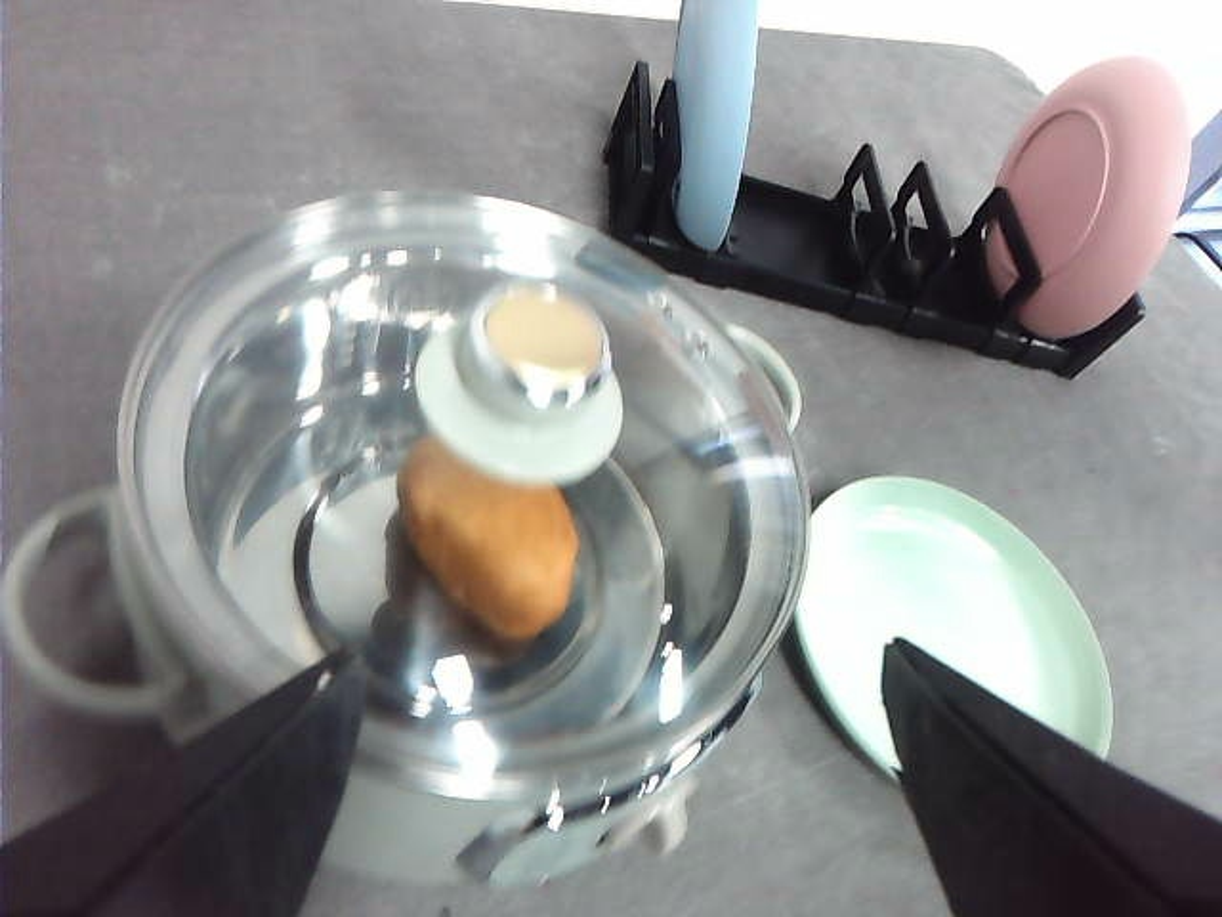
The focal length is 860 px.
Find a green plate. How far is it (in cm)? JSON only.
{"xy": [955, 612], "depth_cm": 53.2}
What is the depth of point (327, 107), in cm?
59.7
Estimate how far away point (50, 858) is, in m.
0.074
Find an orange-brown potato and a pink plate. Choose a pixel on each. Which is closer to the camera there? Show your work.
Orange-brown potato: at (489, 539), depth ≈ 33.4 cm
Pink plate: at (1093, 190), depth ≈ 59.5 cm
Compare the depths: 33.4 < 59.5
Closer: orange-brown potato
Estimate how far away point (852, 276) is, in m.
0.666
